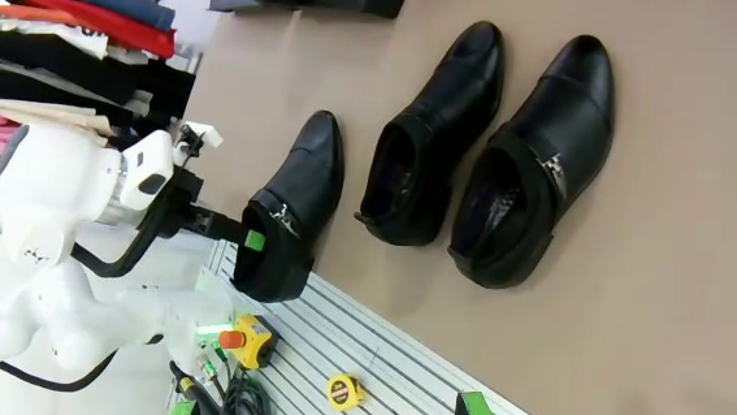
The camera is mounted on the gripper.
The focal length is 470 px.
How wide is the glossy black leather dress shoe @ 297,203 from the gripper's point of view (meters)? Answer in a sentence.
The glossy black leather dress shoe @ 297,203 has a width of 0.103m.
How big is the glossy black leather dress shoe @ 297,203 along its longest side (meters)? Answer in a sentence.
Along its longest axis, the glossy black leather dress shoe @ 297,203 measures 0.272m.
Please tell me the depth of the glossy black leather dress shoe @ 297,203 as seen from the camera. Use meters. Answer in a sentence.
Seen from the camera, the glossy black leather dress shoe @ 297,203 lies at a depth of 0.609m.
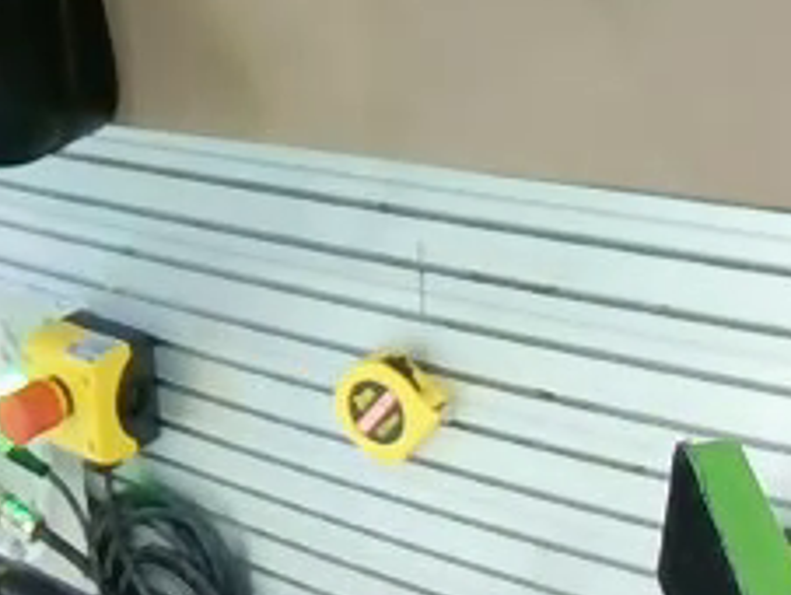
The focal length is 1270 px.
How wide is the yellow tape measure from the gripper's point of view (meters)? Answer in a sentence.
The yellow tape measure has a width of 0.055m.
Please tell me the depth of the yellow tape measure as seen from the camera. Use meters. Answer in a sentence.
Seen from the camera, the yellow tape measure lies at a depth of 0.697m.
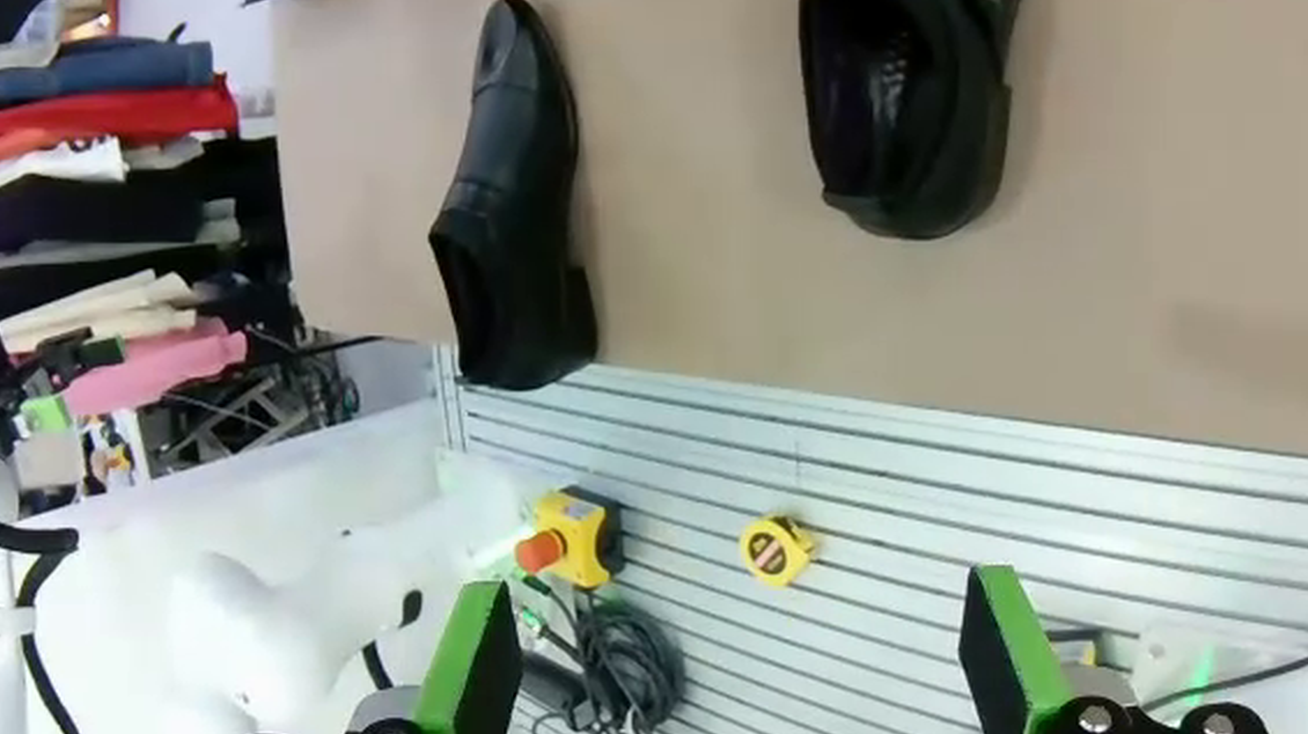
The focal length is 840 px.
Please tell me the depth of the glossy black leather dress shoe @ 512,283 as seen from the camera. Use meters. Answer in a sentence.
Seen from the camera, the glossy black leather dress shoe @ 512,283 lies at a depth of 0.526m.
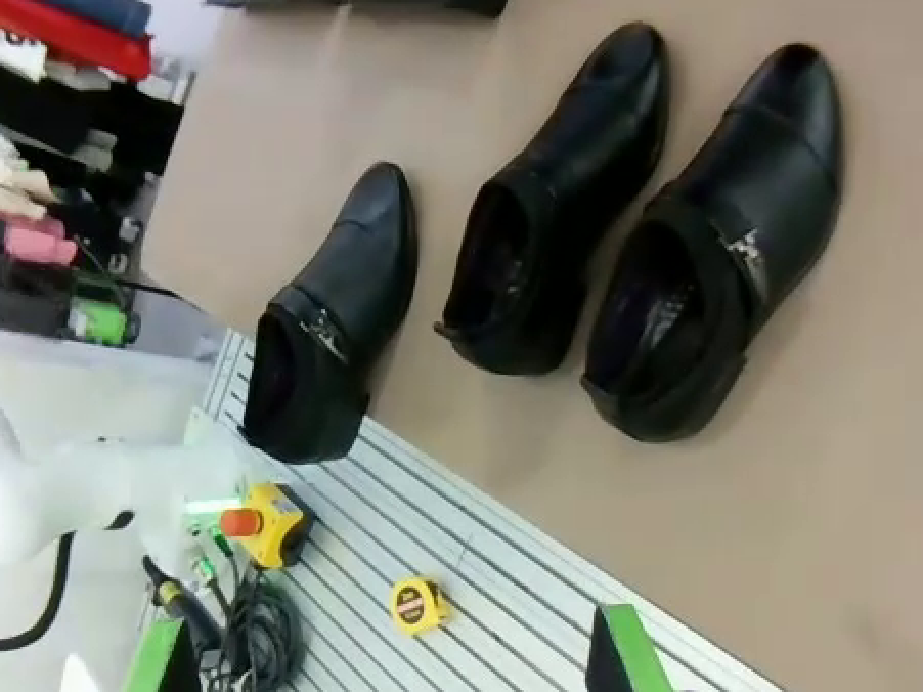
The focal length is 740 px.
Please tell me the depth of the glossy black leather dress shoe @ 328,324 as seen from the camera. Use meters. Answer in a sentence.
Seen from the camera, the glossy black leather dress shoe @ 328,324 lies at a depth of 0.604m.
